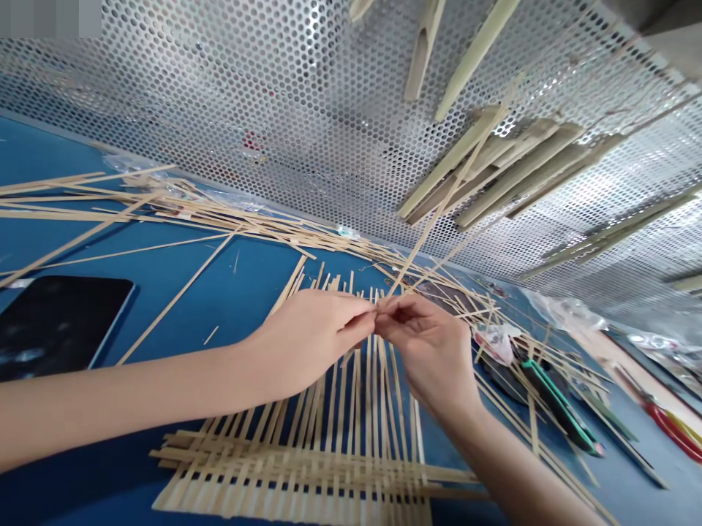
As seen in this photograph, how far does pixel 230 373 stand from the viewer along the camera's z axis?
0.12m

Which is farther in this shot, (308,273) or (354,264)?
(354,264)

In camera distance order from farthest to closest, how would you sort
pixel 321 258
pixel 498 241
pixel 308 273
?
pixel 498 241 → pixel 321 258 → pixel 308 273

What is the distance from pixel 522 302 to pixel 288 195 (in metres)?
0.76

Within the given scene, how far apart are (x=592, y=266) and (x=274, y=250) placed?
0.88 m

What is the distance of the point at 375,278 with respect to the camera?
1.512ft

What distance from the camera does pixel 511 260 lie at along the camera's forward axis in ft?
2.26

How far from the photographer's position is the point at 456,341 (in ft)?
0.60

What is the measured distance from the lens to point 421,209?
0.51 metres

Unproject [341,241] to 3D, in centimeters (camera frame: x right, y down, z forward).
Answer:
(-2.4, -6.3, 50.7)

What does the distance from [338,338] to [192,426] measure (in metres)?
0.15

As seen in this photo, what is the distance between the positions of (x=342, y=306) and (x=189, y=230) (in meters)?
0.32

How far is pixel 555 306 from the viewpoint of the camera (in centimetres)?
83.5

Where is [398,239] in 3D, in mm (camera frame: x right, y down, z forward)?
(115, -80, 601)

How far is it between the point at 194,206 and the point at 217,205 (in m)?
0.04

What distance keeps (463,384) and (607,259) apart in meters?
0.83

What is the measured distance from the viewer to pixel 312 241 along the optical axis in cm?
45.0

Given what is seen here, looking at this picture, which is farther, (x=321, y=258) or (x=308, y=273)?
(x=321, y=258)

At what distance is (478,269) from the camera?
713 millimetres

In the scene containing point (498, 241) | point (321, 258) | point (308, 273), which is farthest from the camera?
point (498, 241)

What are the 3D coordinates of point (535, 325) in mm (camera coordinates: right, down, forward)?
(448, 205, 624)

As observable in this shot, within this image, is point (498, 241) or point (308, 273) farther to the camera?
point (498, 241)

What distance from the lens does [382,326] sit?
0.645ft
